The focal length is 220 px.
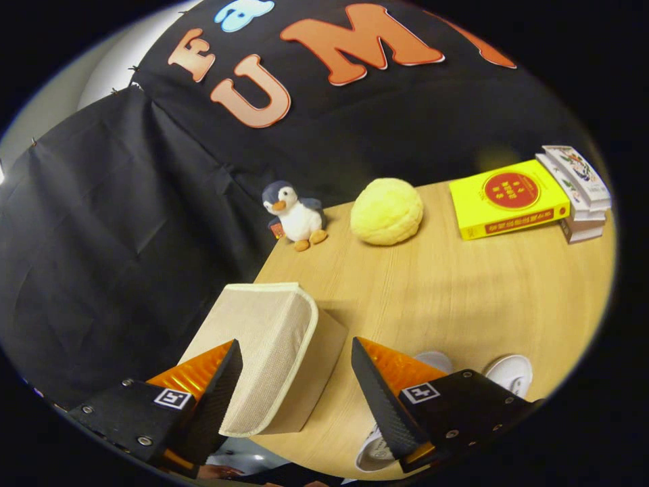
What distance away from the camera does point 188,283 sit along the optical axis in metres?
0.787

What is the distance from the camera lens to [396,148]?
0.606 metres

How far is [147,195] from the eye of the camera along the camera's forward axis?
2.204 ft

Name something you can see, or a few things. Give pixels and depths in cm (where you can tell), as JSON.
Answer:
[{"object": "beige fabric storage box", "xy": [266, 352], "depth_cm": 22.2}, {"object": "wooden table", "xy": [462, 304], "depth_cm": 30.5}, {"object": "penguin plush", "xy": [296, 215], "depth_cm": 63.0}, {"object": "round yellow plush", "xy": [387, 211], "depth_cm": 44.1}, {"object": "yellow book", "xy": [508, 198]}]

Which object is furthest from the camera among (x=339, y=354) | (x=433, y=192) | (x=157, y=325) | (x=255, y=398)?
(x=157, y=325)

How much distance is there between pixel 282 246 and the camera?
0.725m

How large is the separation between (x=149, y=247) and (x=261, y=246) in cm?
54.7

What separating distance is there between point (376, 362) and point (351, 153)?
2.355ft

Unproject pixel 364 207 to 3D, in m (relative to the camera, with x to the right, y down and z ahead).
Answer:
(0.087, -0.088, 0.473)

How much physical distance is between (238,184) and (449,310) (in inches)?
39.10

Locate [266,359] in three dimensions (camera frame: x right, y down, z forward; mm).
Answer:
(-62, 152, 214)

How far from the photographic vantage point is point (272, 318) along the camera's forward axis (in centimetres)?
26.3

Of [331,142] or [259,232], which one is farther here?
[259,232]

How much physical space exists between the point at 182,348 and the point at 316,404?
2.473 feet

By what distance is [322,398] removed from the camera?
288 mm

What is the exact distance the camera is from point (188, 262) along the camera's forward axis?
79.4 centimetres

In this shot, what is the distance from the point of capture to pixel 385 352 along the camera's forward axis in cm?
11.6

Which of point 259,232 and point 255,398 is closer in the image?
point 255,398
